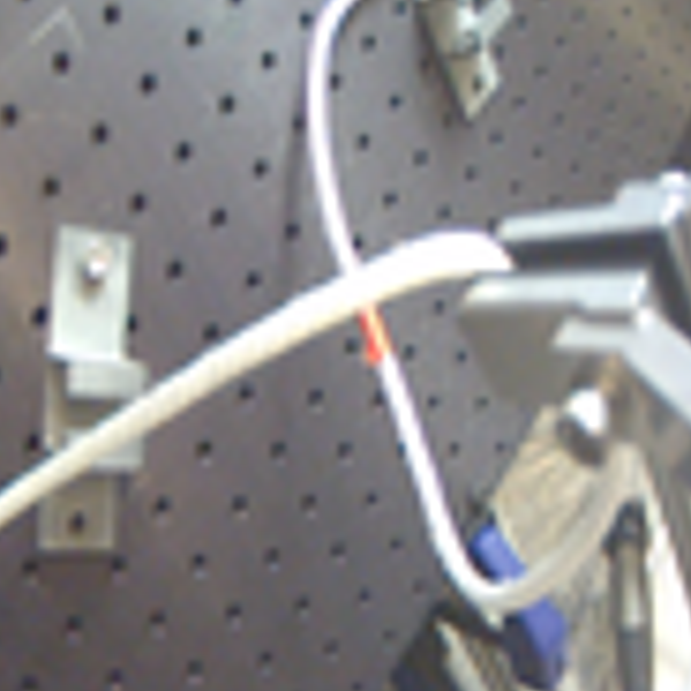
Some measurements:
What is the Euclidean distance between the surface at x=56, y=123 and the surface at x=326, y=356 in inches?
~5.5 inches
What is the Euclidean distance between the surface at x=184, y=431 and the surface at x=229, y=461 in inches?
~0.9 inches
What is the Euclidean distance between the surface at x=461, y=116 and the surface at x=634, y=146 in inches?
~6.5 inches
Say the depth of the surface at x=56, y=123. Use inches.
~10.5 inches
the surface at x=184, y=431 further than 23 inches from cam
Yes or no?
no
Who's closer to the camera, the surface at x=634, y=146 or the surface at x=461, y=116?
the surface at x=461, y=116
